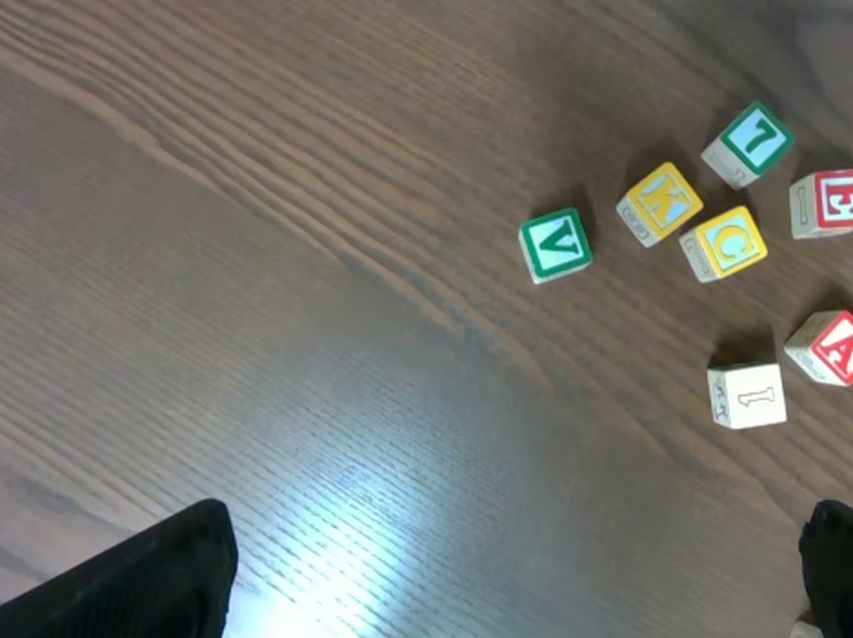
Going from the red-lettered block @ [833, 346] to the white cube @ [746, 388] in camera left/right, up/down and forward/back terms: 2 inches left, 1 inch down and 0 inches back.
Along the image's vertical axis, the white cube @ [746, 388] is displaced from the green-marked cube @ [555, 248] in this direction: down.
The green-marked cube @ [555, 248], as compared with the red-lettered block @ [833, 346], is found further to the left in the image.
